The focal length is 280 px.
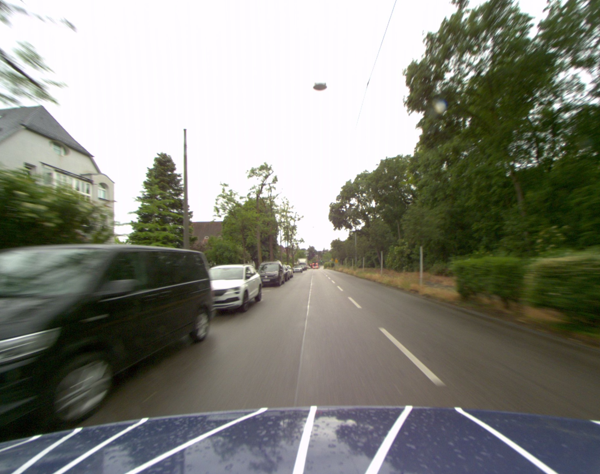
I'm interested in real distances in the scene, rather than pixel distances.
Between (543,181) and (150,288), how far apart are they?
22382 mm

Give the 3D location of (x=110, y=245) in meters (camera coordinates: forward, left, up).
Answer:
(12.28, 7.88, -0.43)

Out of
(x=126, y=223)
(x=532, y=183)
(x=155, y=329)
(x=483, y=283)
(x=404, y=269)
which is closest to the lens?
(x=155, y=329)

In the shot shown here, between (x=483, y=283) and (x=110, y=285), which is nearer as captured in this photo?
(x=110, y=285)

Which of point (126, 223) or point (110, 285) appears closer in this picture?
point (110, 285)

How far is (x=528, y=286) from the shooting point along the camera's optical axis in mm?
5875

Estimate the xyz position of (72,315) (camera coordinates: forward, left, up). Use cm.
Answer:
(300, 235, -83)

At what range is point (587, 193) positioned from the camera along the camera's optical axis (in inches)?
521

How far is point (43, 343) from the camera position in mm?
2522

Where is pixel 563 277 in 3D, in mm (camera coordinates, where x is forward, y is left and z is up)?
(5083, -5075, -789)

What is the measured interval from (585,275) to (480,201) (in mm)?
24136

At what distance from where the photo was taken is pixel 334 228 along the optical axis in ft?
177

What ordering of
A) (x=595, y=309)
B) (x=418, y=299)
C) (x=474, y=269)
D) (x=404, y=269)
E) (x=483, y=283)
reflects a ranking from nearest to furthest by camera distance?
(x=595, y=309), (x=483, y=283), (x=474, y=269), (x=418, y=299), (x=404, y=269)

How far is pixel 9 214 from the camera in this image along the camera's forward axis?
9.08 m

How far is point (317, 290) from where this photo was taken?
53.2 feet

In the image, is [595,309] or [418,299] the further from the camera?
[418,299]

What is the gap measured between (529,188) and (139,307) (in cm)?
2214

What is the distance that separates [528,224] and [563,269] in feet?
42.6

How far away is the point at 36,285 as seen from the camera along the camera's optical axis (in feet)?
14.1

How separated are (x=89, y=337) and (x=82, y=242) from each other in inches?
371

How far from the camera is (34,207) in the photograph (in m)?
8.79

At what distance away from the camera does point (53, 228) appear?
8646 millimetres

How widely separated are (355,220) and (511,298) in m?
42.1
